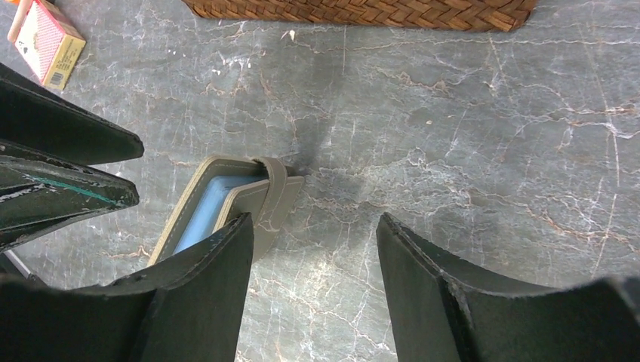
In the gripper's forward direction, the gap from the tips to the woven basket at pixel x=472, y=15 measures 9.6cm.
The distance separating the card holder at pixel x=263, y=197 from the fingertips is 4.5cm.
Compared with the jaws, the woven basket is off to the right.
